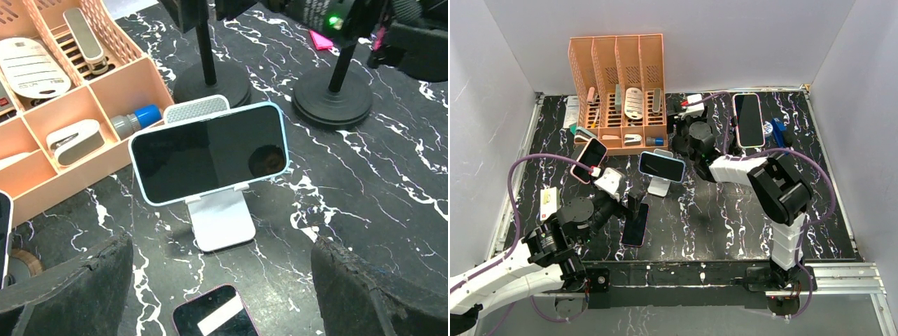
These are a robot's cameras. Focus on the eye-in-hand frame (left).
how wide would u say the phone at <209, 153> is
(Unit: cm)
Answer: 7.5 cm
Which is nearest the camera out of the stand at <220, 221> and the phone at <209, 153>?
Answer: The phone
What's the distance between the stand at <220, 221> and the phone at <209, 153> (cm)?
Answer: 9.2 cm
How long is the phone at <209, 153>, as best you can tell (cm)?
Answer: 15.2 cm
